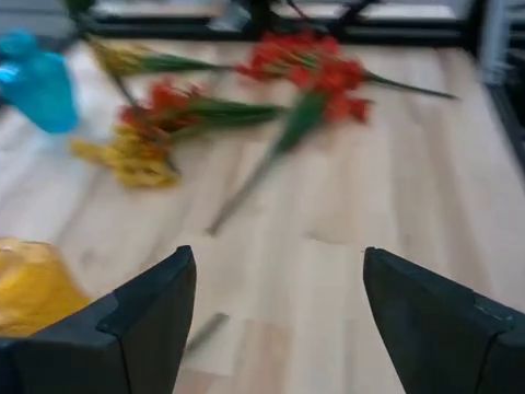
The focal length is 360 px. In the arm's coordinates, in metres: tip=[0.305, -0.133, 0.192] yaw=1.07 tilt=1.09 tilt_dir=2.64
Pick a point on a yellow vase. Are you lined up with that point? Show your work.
Yellow vase: at (21, 294)
Where the gripper would land if lowered vertically: below the image
Error right in the image ≈ -0.169 m
Error up in the image ≈ 0.056 m
Image right, in the arm's axes = (cos(yaw), sin(yaw)) = (cos(1.07), sin(1.07)) = (0.480, 0.877)
Image up, in the arm's axes = (-sin(yaw), cos(yaw)) = (-0.877, 0.480)
Move = error right × image right + error up × image up = -0.169 × (0.480, 0.877) + 0.056 × (-0.877, 0.480) = (-0.130, -0.121) m
New position = tip + move = (0.305, -0.133) + (-0.130, -0.121) = (0.175, -0.254) m
Length of the move = √((-0.130)² + (-0.121)²) = 0.178 m
Lined up (within 0.02 m)? 0.178 ≥ 0.02, so no
